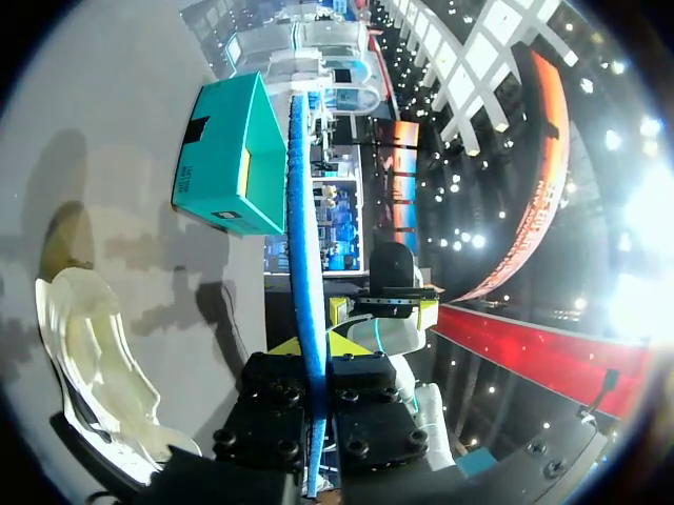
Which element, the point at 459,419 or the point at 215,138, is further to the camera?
the point at 459,419

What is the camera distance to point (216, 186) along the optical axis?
1.059 feet

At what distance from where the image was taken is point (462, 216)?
188.81 inches

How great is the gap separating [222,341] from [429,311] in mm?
514

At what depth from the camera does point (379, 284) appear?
31.5cm

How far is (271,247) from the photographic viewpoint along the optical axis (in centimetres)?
435.8

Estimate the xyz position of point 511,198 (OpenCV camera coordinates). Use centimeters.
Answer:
(369.6, -109.1, 332.3)

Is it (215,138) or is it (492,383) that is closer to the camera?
(215,138)

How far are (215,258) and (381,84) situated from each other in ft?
20.649

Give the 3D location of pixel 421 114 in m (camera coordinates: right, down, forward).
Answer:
(3.006, -4.502, 5.820)

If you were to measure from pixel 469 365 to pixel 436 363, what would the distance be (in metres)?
1.294

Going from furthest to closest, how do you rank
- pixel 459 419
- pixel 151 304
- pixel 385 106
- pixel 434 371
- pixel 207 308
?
1. pixel 385 106
2. pixel 434 371
3. pixel 459 419
4. pixel 207 308
5. pixel 151 304

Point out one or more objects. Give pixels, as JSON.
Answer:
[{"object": "insole", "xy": [300, 233]}, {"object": "shoe", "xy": [90, 352]}]

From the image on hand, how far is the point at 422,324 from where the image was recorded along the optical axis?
19.9cm

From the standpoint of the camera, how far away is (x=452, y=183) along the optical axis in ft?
16.751

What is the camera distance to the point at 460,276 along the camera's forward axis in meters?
4.792

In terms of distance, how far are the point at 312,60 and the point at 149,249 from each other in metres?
5.912

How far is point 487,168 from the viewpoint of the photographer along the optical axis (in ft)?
12.777
